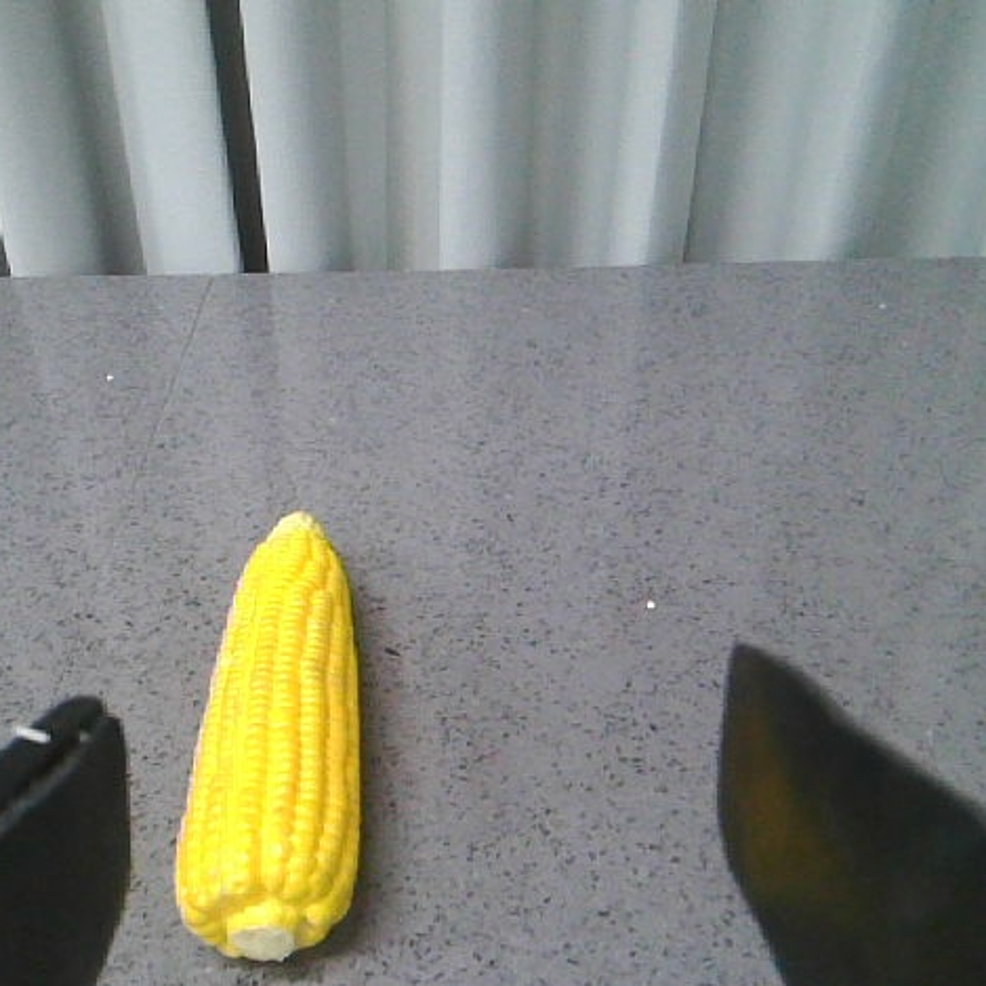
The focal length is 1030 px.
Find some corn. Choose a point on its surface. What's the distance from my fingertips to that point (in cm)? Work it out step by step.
Where the fingertips would meet: pixel (436, 764), depth ≈ 11.7 cm
Corn: pixel (270, 839), depth ≈ 27.7 cm
Ahead = object depth − fingertip depth = 27.7 − 11.7 = 16.0 cm
Right of the fingertips ≈ -4.0 cm
Down from the fingertips ≈ 6.4 cm
Distance = √(ahead² + right² + down²) = √(16.0² + (-4.0)² + 6.4²) = 17.7 cm
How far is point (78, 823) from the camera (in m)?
0.101
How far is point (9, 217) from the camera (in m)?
0.680
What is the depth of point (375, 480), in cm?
48.9
